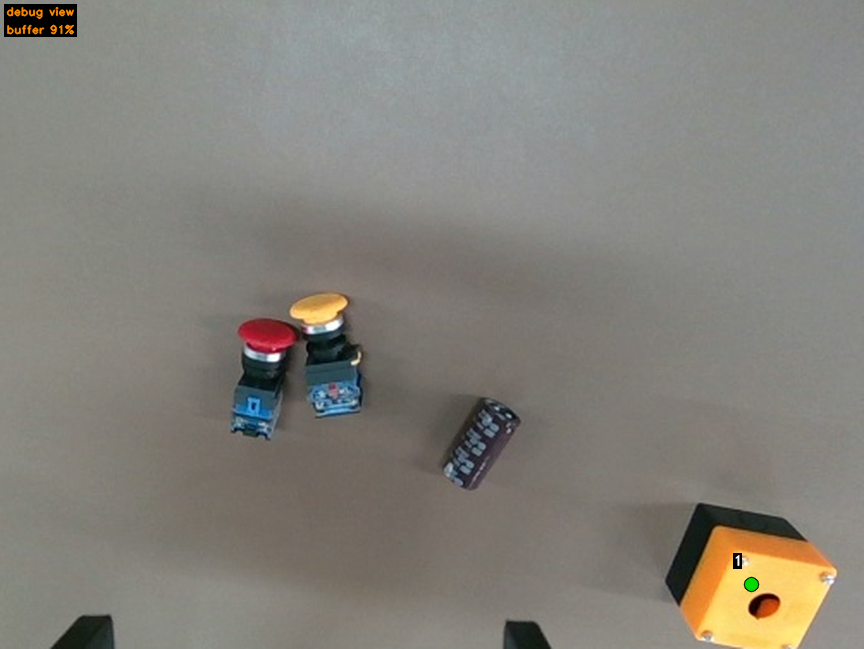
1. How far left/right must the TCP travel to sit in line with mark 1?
right 11.1 inches
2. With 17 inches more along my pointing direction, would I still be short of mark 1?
no
